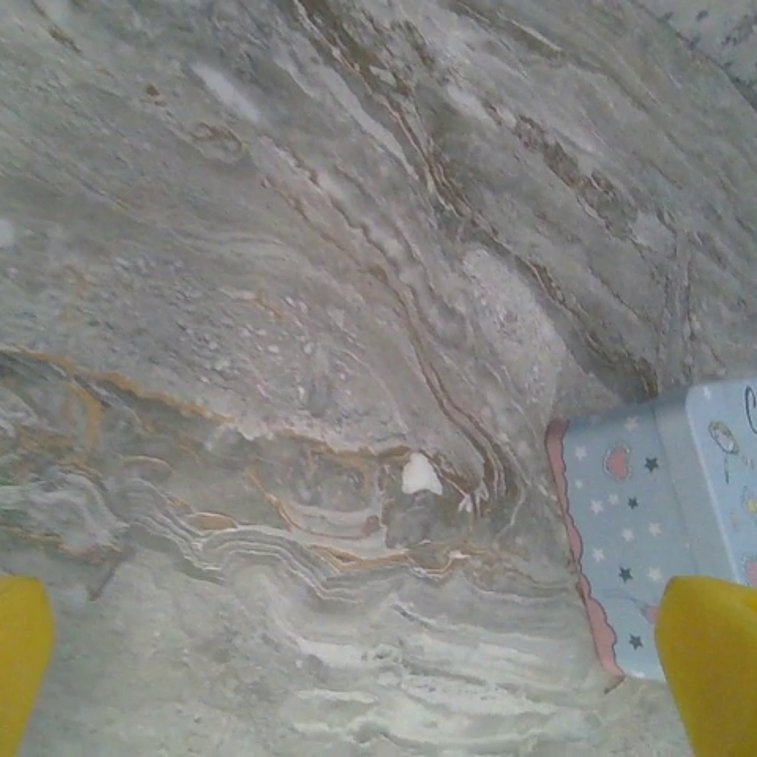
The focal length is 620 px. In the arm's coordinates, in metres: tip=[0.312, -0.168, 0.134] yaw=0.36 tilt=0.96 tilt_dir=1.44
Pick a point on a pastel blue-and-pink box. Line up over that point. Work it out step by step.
Pastel blue-and-pink box: pixel (712, 480)
Spot straight below the gripper: (131, 610)
Gap right in the picture ~ 0.202 m
Gap up in the picture ~ 0.050 m
Picture right, in the arm's axes = (cos(yaw), sin(yaw)) = (cos(0.36), sin(0.36)) = (0.936, 0.352)
Picture up, in the arm's axes = (-sin(yaw), cos(yaw)) = (-0.352, 0.936)
Move = gap right * picture right + gap up * picture up = 0.202 * (0.936, 0.352) + 0.050 * (-0.352, 0.936) = (0.171, 0.118) m
Target = tip + move = (0.312, -0.168) + (0.171, 0.118) = (0.483, -0.050) m
Length of the move = sqrt(0.171**2 + 0.118**2) = 0.208 m
Lined up before the move (within 0.02 m)? 0.208 >= 0.02, so no
